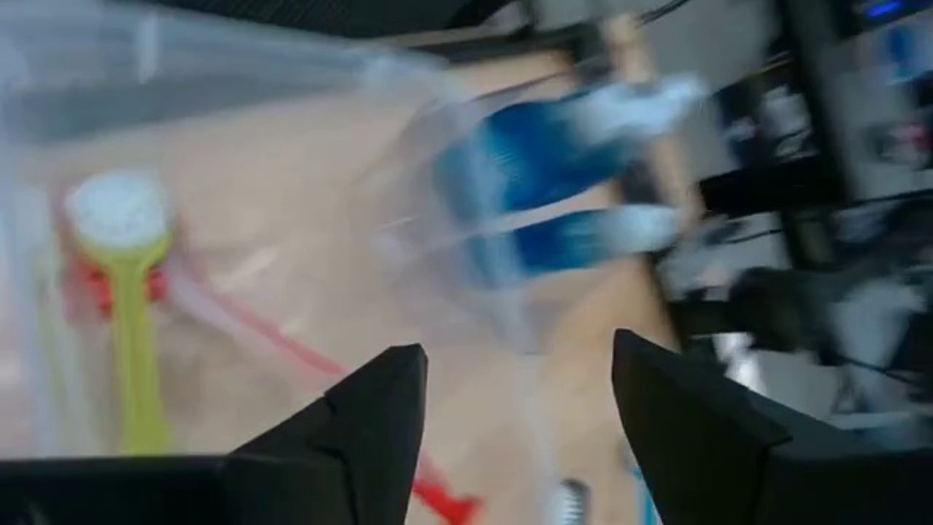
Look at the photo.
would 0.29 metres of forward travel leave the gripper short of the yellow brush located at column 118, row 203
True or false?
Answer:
false
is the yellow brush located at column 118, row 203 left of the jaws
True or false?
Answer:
true
